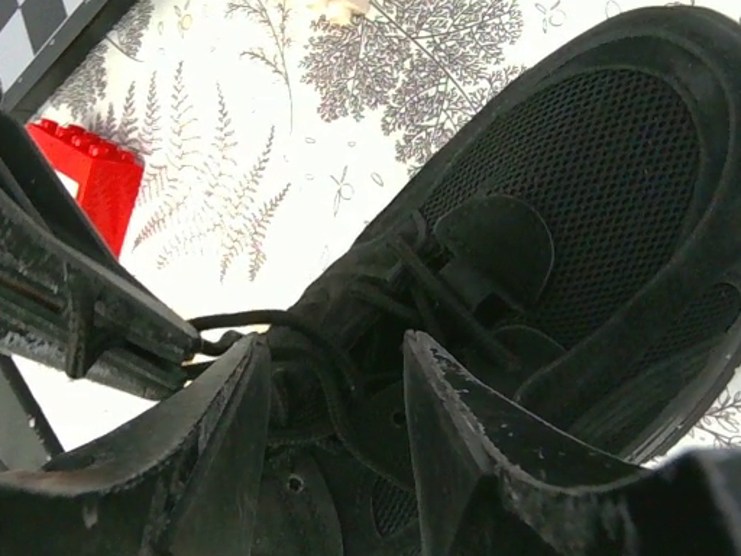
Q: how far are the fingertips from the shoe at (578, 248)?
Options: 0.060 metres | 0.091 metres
0.060 metres
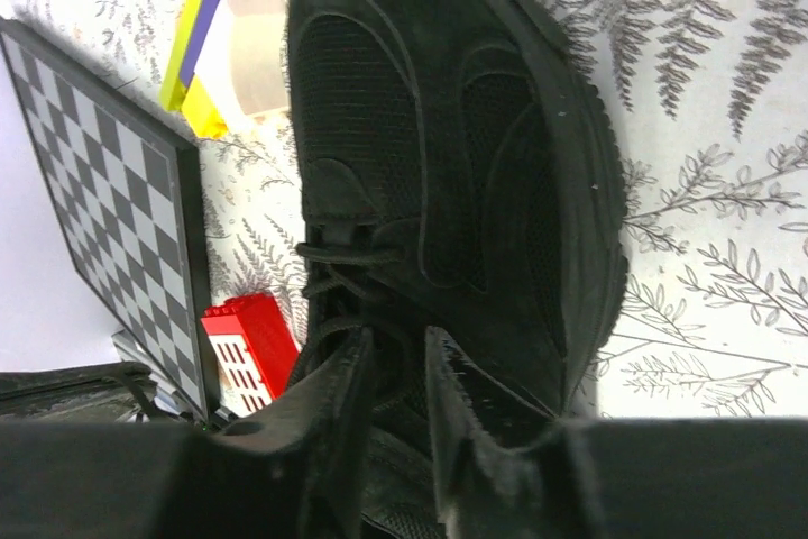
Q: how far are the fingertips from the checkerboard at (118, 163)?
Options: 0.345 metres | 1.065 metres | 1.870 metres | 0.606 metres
0.345 metres
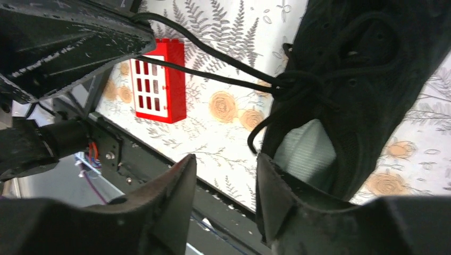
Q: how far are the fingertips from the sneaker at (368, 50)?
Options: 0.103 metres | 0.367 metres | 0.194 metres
0.103 metres
